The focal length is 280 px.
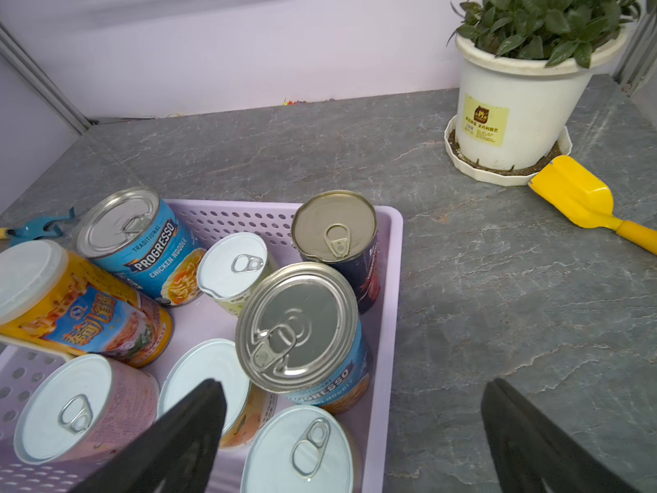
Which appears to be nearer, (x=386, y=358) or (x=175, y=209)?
(x=386, y=358)

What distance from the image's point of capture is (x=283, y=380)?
0.175 meters

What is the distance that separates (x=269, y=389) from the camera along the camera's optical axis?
17.2 centimetres

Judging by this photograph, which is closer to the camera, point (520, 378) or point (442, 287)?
point (520, 378)

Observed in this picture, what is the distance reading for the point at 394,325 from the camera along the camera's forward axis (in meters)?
0.206

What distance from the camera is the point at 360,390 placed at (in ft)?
0.784

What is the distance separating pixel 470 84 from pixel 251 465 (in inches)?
16.18

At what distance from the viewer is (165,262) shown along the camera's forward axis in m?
0.307

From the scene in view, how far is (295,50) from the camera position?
518 millimetres

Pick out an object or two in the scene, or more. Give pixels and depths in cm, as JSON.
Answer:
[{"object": "lavender basket", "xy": [389, 264], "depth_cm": 23.4}]

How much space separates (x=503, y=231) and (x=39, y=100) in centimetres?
97.0

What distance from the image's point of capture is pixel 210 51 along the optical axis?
1.801 feet

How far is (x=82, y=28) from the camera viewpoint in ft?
1.868

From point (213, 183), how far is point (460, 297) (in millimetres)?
420

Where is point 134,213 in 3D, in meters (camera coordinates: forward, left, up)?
(0.299, 0.197, 0.032)

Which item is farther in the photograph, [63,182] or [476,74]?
[63,182]

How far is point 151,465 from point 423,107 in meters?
0.552

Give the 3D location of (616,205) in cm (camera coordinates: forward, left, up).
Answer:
(30.5, -34.8, 4.6)
